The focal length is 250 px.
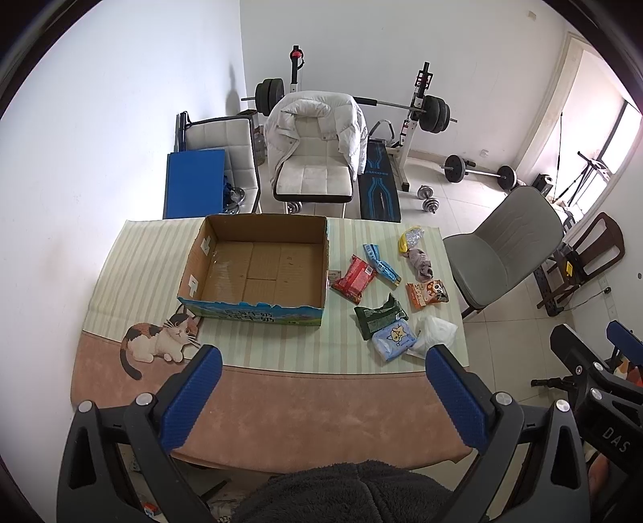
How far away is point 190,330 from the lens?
1.843ft

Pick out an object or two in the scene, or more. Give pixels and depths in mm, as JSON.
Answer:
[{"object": "blue board", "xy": [195, 183], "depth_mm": 1037}, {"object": "red pack", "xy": [354, 278], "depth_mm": 633}, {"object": "grey cloth", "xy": [420, 264], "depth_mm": 655}, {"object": "blue strip pack", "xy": [380, 266], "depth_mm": 663}, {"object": "white plastic bag", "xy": [436, 332], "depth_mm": 532}, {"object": "jacket", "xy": [347, 131], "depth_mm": 1267}]

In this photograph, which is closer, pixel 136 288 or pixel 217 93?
pixel 136 288

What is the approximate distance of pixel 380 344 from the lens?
54.6 cm

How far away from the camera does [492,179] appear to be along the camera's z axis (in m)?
2.279

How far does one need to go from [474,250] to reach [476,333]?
0.575 metres

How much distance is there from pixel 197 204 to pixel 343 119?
93.3cm

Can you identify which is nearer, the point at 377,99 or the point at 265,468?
the point at 265,468

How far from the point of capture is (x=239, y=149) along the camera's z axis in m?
1.092

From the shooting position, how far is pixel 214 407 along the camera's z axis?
46.6cm

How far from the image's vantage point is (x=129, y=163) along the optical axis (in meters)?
0.686

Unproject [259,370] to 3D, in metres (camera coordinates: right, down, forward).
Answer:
(-0.147, 0.224, 0.525)

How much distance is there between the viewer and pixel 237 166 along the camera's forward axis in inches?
45.81

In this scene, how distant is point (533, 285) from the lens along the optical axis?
5.062 ft

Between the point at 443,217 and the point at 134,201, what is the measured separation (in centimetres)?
208.6

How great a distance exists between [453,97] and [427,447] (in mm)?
2535

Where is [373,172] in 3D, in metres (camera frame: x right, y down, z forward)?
(0.393, -0.786, 1.782)

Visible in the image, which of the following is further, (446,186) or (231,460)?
(446,186)
